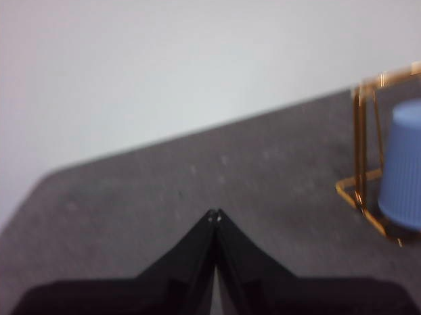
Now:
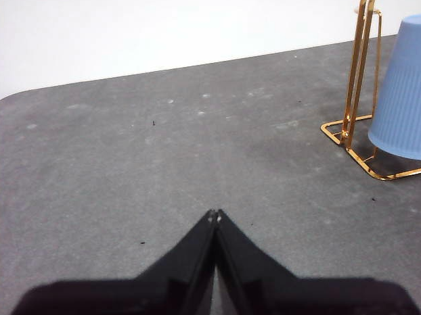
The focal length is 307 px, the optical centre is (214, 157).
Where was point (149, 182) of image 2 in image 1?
hidden
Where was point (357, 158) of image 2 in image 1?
[373, 219]
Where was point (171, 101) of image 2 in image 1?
[194, 169]
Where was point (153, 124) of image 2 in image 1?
[180, 194]
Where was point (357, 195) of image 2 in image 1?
[375, 259]
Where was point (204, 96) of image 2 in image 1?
[223, 161]
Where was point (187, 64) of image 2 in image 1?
[205, 128]
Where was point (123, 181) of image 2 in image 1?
hidden
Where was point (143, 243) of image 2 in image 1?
out of view
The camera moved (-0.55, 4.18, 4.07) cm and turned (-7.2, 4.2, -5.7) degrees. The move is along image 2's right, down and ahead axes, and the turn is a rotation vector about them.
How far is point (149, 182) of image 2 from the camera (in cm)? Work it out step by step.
Same point in image 1: hidden, so can't triangulate
Estimated depth ≈ 35.3 cm
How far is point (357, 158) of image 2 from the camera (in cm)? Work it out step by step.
Same point in image 1: (373, 219)
Lens distortion: small
With the camera's turn undone = (373, 219) rotated by (7.2, -4.2, 5.7) degrees = (338, 192)
Shift in y = 192 - 158 = 34 px
Pixels from centre = 192 - 157 = 35 px
Depth = (focal length · move down - pixels from centre · move ahead) / shift = (307 · 4.18 - 35 · 4.07) / 34 = (1283.26 - 142.45) / 34 = 1140.81 / 34 = 33.6 cm
